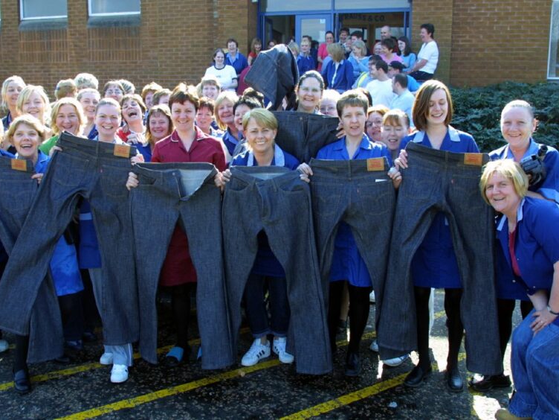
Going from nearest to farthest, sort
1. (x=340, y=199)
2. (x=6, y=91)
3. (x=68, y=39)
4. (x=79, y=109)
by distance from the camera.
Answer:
(x=340, y=199)
(x=79, y=109)
(x=6, y=91)
(x=68, y=39)

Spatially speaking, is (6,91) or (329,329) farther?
(6,91)

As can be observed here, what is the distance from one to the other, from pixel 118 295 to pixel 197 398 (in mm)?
963

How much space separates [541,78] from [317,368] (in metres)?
9.46

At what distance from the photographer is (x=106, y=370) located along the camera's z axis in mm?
4628

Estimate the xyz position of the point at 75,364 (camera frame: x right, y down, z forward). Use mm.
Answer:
(-1607, 1215, 4730)

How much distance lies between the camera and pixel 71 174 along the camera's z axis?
14.4 ft

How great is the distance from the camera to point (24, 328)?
423 cm

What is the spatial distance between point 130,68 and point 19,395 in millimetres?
10460

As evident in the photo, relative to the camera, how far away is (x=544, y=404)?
11.7 feet

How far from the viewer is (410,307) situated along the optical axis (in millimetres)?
4221

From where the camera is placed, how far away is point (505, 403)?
416cm

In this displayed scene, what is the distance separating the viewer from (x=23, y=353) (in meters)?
4.32

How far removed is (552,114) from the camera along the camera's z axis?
9.23 meters

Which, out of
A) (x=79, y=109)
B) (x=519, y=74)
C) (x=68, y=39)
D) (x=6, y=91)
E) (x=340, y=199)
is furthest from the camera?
(x=68, y=39)

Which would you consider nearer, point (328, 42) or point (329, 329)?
point (329, 329)

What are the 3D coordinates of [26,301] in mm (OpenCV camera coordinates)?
(-1793, 645, 4241)

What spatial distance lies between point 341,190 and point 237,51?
27.3ft

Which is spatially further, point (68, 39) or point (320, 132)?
point (68, 39)

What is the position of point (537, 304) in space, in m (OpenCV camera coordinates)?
(1.52, 0.55, 3.66)

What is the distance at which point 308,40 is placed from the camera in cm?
1236

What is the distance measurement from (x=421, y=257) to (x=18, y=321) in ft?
9.38

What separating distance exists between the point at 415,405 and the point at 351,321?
2.36 ft
